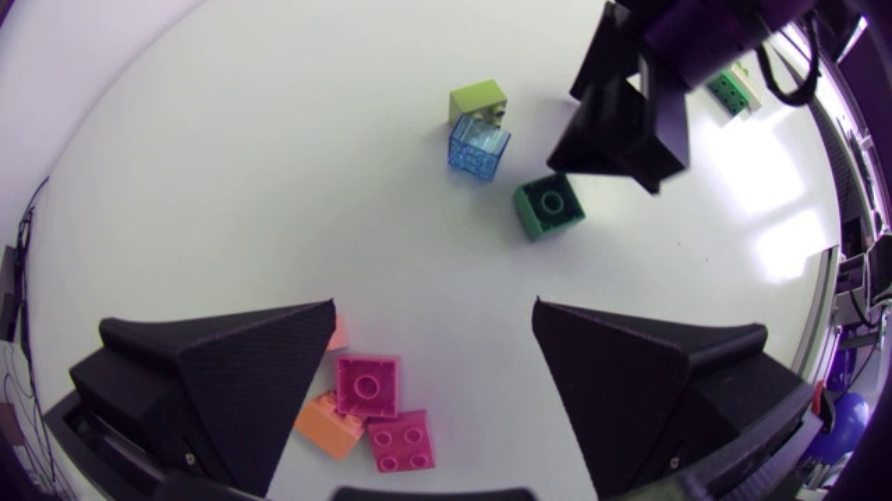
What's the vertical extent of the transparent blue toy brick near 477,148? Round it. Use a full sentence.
The transparent blue toy brick near 477,148 rises 3 cm from the tabletop.
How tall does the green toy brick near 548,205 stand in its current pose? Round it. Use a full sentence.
The green toy brick near 548,205 stands 2 cm high.
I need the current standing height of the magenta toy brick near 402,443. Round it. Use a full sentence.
In this pose, the height of the magenta toy brick near 402,443 is 2 cm.
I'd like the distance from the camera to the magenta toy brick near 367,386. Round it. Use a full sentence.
The camera is separated from the magenta toy brick near 367,386 by 15 cm.
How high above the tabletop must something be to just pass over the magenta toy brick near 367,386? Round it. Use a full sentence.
Measured up from the tabletop, the highest point of the magenta toy brick near 367,386 is at 2 cm.
